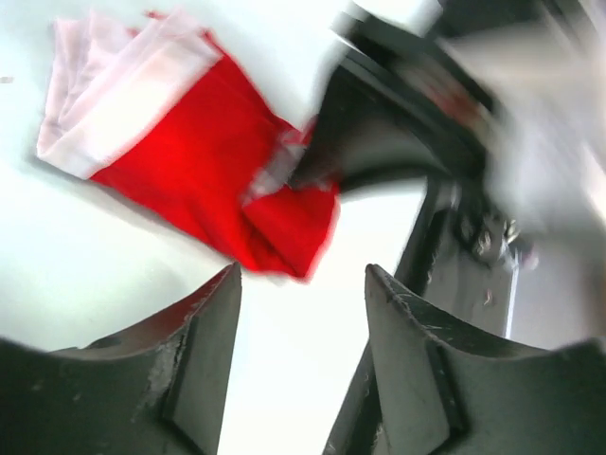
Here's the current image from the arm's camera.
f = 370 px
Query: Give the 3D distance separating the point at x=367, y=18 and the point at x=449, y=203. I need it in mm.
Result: approx. 257 mm
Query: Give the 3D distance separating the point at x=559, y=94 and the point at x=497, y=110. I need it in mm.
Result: approx. 18 mm
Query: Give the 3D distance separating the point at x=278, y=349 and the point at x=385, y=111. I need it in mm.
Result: approx. 144 mm
